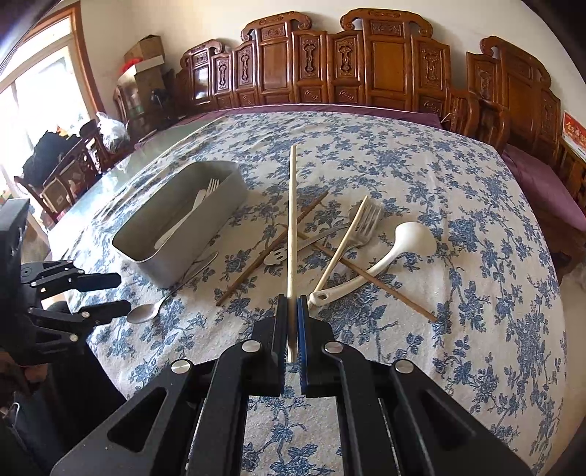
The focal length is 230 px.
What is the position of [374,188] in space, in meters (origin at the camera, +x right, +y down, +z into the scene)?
(0.126, -0.090, 0.317)

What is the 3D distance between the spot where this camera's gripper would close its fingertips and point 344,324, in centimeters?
8.4

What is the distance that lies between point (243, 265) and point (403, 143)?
1.407ft

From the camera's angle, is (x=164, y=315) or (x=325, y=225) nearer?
(x=164, y=315)

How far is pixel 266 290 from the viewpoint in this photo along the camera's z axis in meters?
0.226

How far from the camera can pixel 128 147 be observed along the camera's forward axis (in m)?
1.386

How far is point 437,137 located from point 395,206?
1.184ft

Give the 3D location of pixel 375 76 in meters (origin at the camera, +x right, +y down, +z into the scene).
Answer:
(0.453, -0.924, 0.902)

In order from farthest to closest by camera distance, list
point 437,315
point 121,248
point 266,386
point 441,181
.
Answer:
point 441,181 → point 121,248 → point 437,315 → point 266,386

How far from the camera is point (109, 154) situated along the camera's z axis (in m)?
1.265

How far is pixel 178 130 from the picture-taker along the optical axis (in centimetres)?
79.6

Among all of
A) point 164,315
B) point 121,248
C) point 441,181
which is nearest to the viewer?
point 164,315

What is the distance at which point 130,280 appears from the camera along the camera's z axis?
260 mm

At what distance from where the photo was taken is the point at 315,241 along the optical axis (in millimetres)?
256

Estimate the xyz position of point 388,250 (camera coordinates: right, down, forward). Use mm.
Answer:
(109, 4, 238)

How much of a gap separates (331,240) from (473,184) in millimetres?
309

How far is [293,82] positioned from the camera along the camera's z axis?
1.122m

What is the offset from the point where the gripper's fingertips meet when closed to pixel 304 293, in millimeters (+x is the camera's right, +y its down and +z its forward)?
(12, 9, 88)

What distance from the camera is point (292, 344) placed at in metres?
0.105

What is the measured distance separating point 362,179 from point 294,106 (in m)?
1.065

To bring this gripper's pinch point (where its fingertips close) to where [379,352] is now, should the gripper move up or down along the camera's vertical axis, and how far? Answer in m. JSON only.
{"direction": "down", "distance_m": 0.053}

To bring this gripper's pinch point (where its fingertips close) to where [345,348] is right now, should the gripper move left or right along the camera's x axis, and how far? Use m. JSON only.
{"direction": "right", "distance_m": 0.020}

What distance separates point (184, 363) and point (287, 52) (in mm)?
1563

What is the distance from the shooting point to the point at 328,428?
13.1cm

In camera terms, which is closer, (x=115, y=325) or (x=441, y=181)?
(x=115, y=325)

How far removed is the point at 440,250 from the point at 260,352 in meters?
0.240
